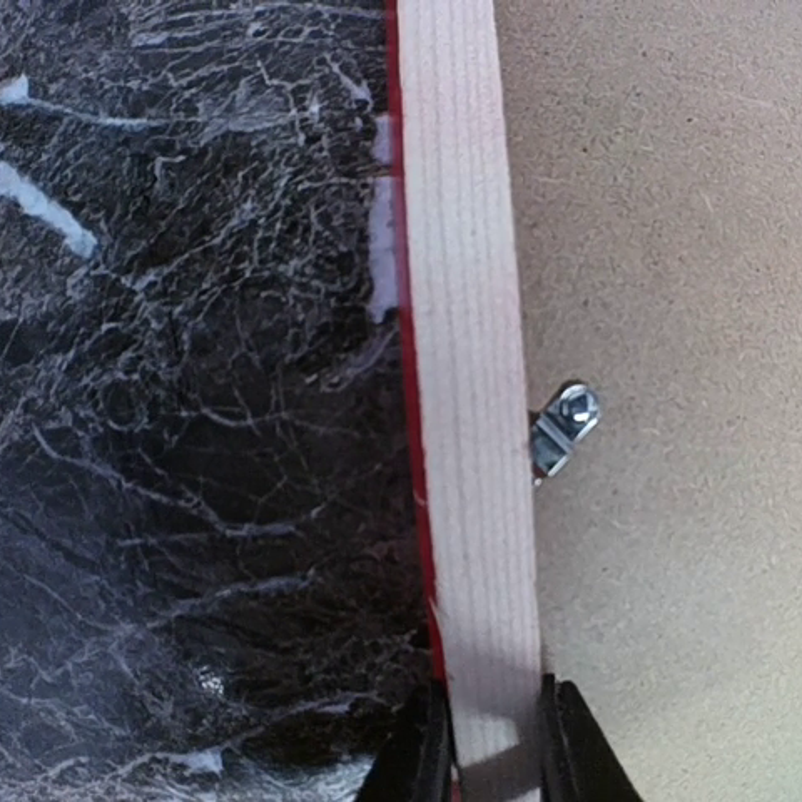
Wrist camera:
Q: fingertip offset to the small metal clip in gripper frame? Answer in cm. Round it. Use signs: + is left and down and forward.
Answer: [-1, -5, 2]
